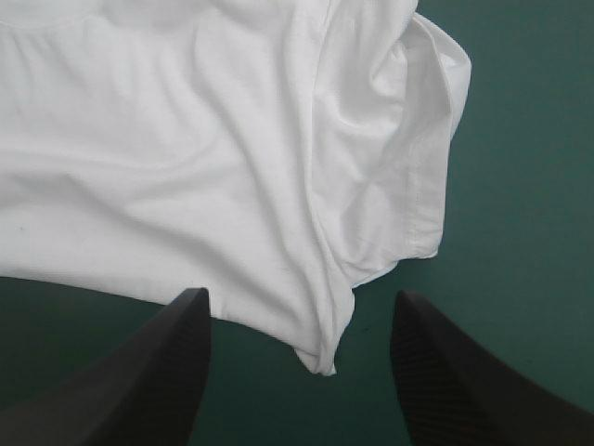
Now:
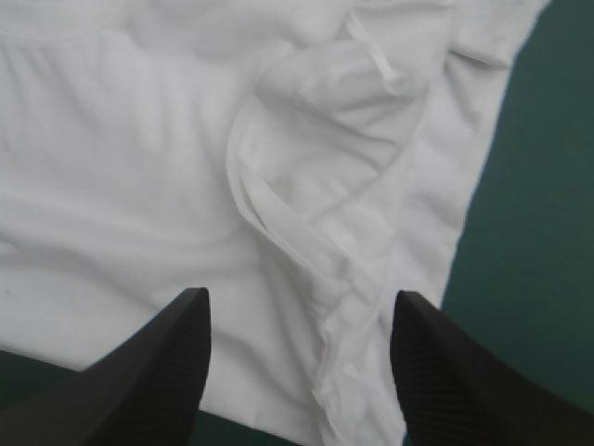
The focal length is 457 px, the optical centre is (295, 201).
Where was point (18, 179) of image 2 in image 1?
[26, 135]
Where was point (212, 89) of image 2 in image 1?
[168, 47]
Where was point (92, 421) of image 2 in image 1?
on the gripper
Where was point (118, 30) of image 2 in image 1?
[98, 13]
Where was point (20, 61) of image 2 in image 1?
[27, 46]
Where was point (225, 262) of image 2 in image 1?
[186, 180]
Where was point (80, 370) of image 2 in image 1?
[77, 287]
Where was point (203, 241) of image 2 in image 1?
[169, 165]
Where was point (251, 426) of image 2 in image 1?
[217, 316]
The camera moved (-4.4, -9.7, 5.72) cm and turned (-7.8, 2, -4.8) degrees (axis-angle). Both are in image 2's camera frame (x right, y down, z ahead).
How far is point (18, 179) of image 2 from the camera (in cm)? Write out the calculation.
Match in image 1: (26, 135)
Lens distortion: small
Corrected for the turn = (26, 135) rotated by (7.8, -2, 4.8) degrees = (4, 43)
Disparity in y = 43 - 179 = -136 px
Pixels from centre = 43 - 201 = -158 px
Depth = (focal length * move down - pixels from centre * move ahead) / disparity = (457 * (-9.7) - (-158) * 5.72) / (-136) = (-4432.9 - (-903.76)) / (-136) = -3529.14 / (-136) = 25.9 cm
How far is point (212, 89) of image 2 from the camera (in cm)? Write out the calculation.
Match in image 1: (168, 47)
Lens distortion: small
Corrected for the turn = (168, 47) rotated by (7.8, -2, 4.8) degrees = (159, -40)
Disparity in y = -40 - 89 = -129 px
Pixels from centre = -40 - 201 = -241 px
Depth = (focal length * move down - pixels from centre * move ahead) / disparity = (457 * (-9.7) - (-241) * 5.72) / (-129) = (-4432.9 - (-1378.52)) / (-129) = -3054.38 / (-129) = 23.7 cm
